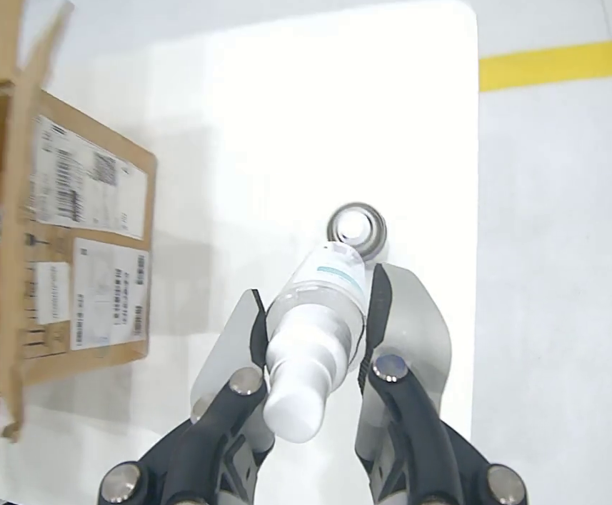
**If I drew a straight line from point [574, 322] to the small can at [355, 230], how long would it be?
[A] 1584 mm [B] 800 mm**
[B]

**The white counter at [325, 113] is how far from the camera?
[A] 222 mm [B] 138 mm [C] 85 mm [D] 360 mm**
[D]

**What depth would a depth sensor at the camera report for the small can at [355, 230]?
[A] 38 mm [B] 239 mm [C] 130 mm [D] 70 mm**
[B]

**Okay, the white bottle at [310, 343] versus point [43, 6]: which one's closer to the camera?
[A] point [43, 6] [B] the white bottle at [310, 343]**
[B]

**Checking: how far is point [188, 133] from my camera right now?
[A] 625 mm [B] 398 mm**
[B]

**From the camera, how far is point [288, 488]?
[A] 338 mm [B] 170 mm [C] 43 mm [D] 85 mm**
[A]

